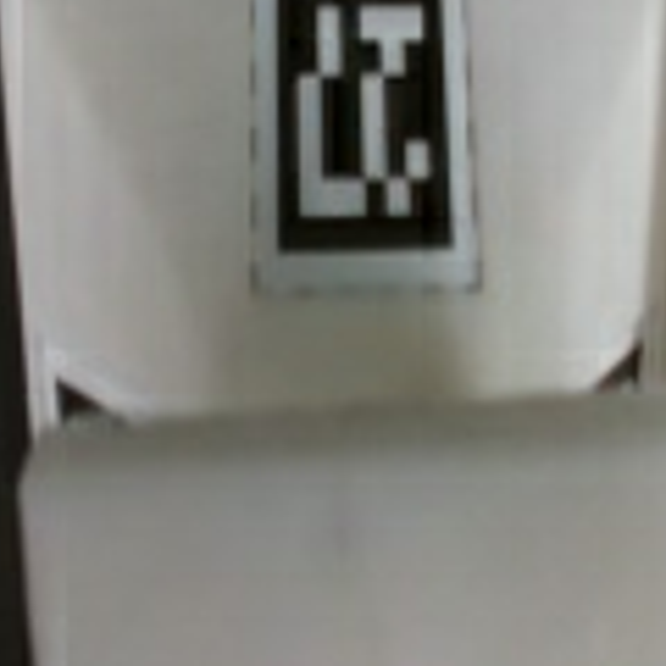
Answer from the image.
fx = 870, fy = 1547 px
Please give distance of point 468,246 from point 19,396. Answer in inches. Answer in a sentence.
They're about 2.6 inches apart.
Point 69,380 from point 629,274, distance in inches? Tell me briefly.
roughly 2.9 inches
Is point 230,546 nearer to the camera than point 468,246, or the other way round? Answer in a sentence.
It looks like point 230,546 is nearer.
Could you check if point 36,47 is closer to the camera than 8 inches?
yes
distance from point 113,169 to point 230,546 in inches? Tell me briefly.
Approximately 1.6 inches.
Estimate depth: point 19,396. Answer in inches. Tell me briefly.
Roughly 5.0 inches.
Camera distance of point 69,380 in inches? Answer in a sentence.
The depth is 4.4 inches.
